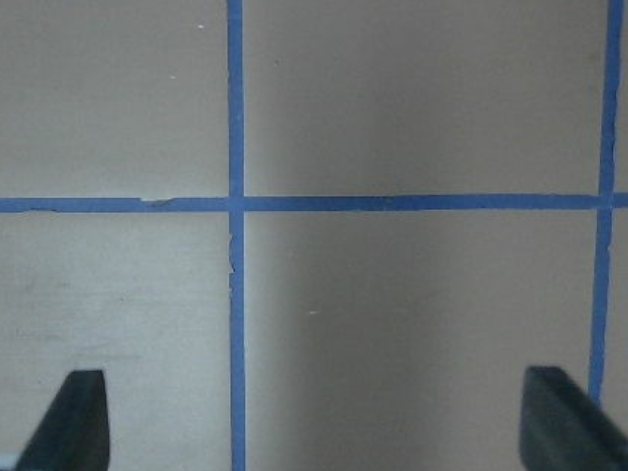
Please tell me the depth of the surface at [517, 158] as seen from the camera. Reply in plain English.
About 18.1 inches.
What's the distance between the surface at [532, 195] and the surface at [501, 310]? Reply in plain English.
They're about 3.1 inches apart.
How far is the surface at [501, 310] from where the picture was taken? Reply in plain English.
The surface at [501, 310] sits about 18.6 inches away.
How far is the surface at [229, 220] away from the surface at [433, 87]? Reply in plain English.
It's about 6.2 inches.
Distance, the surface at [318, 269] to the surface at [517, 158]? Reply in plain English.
Around 5.8 inches.
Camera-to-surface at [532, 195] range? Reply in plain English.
Somewhere near 18.2 inches.
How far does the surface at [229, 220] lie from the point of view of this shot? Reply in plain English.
18.1 inches or so.
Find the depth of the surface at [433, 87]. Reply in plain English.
It's about 17.8 inches away.
